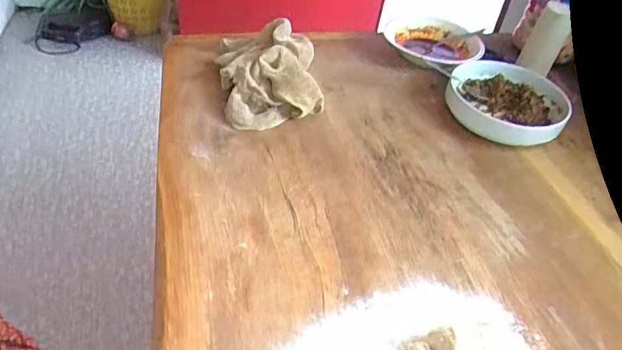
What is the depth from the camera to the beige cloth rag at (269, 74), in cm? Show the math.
Edges: (278, 18), (298, 118)
Physical span across the view ≈ 17.8 cm
Span in pixels = √((298 − 278)² + (118 − 18)²) = 102 px
Focal length ≈ 490 px
Distance = focal length × physical span ÷ span in pixels = 490 × 17.8 ÷ 102 = 85.5 cm
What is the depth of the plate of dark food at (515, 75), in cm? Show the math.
Edges: (447, 83), (567, 122)
Physical span across the view ≈ 21.9 cm
Span in pixels = √((567 − 447)² + (122 − 83)²) = 126 px
Distance = focal length × physical span ÷ span in pixels = 490 × 21.9 ÷ 126 = 85.2 cm
